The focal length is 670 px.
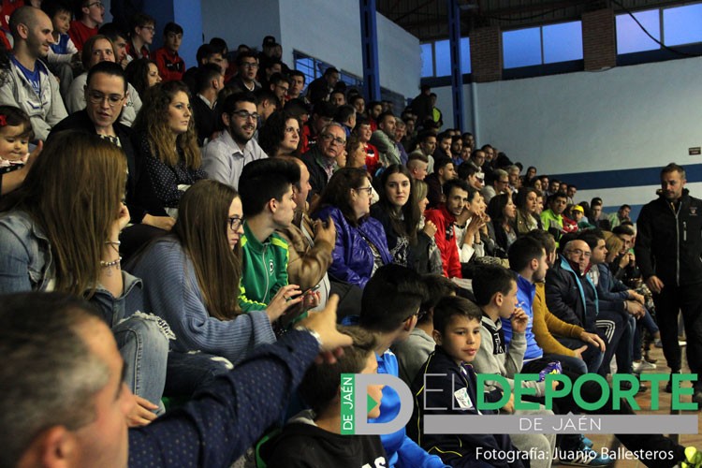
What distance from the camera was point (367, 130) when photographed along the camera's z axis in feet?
22.6

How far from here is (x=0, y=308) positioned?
2.46ft

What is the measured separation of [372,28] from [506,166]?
11.9 ft

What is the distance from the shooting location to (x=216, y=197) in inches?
89.3

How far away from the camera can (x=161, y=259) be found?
2.15 metres

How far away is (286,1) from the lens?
34.6ft

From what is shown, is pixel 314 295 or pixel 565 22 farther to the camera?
pixel 565 22

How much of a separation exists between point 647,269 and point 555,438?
2.55 meters

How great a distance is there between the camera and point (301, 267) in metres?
2.92

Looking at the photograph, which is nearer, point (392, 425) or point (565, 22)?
point (392, 425)

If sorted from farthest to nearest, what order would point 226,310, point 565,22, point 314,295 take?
point 565,22 > point 314,295 > point 226,310

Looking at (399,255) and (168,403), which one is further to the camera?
(399,255)

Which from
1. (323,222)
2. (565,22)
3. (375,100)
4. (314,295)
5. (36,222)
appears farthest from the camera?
(565,22)

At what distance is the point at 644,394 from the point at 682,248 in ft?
4.00

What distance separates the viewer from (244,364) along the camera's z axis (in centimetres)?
110

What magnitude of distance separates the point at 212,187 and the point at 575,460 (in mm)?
2576

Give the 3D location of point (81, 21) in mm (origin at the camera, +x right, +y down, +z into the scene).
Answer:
(-2252, -1782, 5582)

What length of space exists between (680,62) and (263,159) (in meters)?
14.4

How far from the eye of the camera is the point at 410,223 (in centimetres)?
461

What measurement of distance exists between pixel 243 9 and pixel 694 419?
8.86m

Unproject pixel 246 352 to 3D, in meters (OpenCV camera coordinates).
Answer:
(-0.34, 0.39, 2.17)

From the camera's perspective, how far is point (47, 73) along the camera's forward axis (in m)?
3.88

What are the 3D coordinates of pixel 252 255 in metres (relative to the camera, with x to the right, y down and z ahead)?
(-0.40, 0.09, 2.70)
